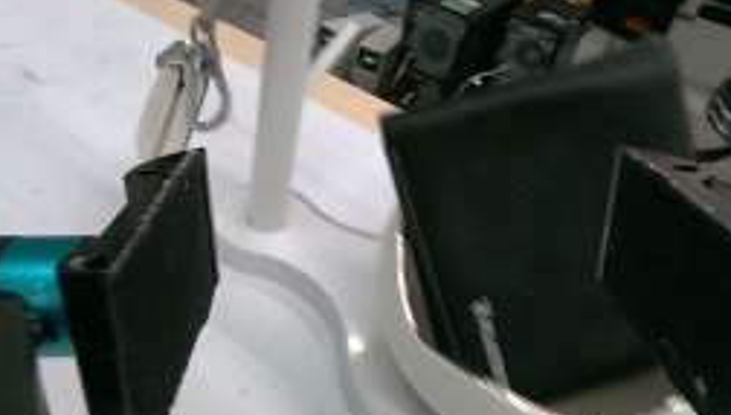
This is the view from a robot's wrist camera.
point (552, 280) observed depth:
0.207 m
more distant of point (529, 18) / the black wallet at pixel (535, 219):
point (529, 18)
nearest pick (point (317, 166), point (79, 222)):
point (79, 222)
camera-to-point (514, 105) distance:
0.203 m
